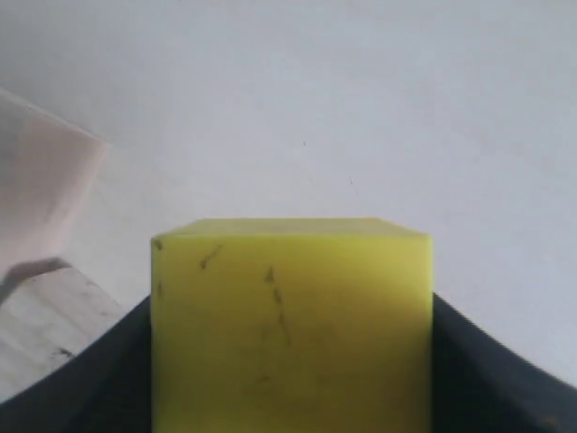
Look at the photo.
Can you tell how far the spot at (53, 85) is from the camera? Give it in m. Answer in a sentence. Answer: Along the camera's viewing axis, the spot at (53, 85) is 0.248 m out.
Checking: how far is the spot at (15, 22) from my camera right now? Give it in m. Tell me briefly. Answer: The camera depth at the spot at (15, 22) is 0.245 m.
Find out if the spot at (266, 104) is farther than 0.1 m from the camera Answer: Yep.
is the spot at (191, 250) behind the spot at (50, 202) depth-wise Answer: Nope.
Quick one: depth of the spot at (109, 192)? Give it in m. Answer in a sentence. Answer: The range from the camera to the spot at (109, 192) is 0.251 m.
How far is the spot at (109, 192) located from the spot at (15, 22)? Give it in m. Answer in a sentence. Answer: distance from the spot at (109, 192) to the spot at (15, 22) is roughly 0.104 m
